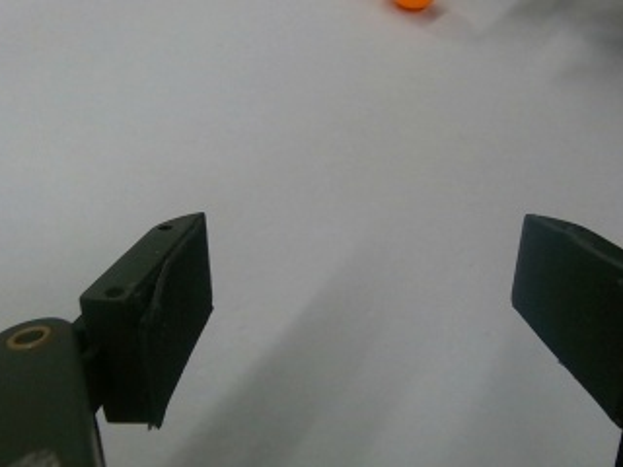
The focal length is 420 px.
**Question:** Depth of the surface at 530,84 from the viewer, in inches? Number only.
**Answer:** 10

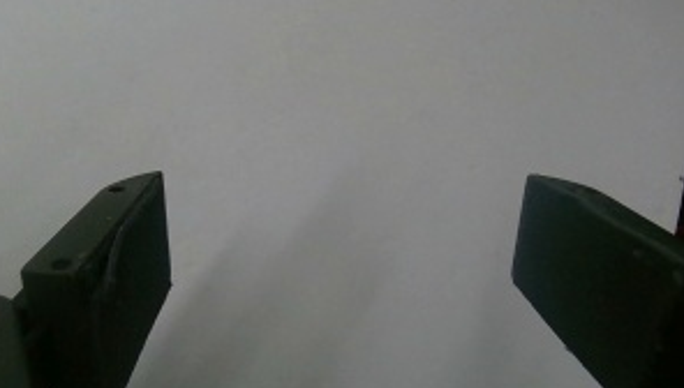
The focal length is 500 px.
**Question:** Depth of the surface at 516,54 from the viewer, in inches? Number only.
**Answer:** 8

